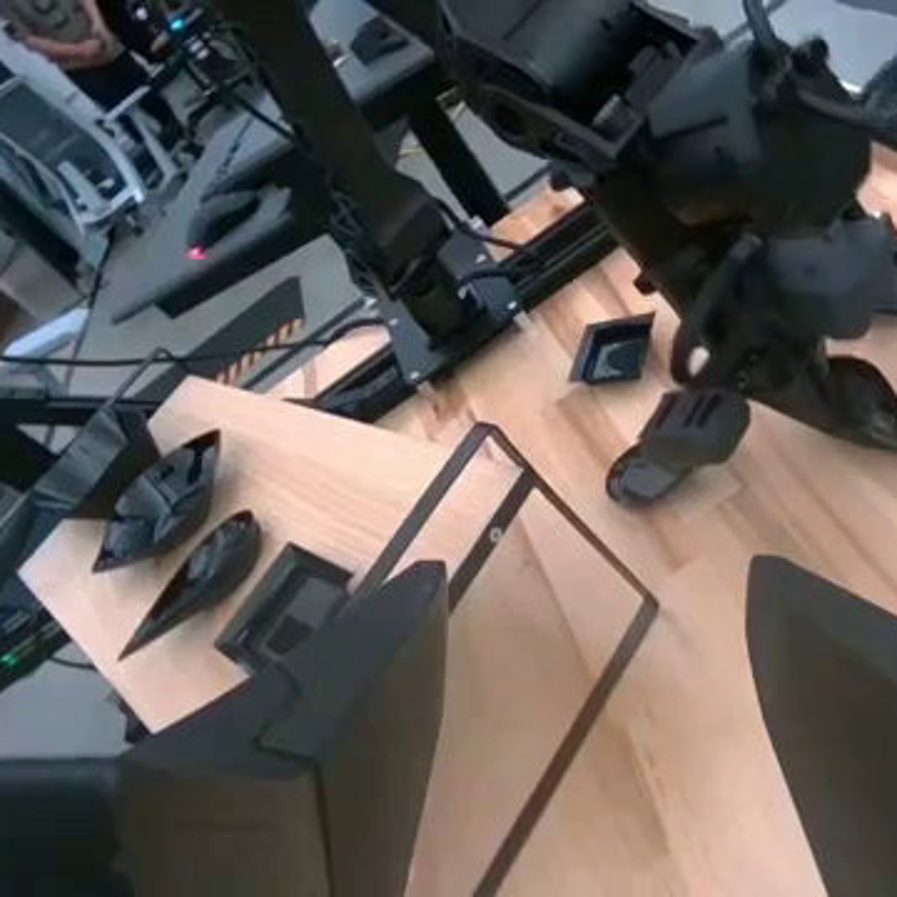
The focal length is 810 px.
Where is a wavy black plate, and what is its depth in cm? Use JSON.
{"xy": [165, 502], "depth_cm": 49.3}
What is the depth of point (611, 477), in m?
0.544
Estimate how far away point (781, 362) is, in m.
0.405
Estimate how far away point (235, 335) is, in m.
3.020
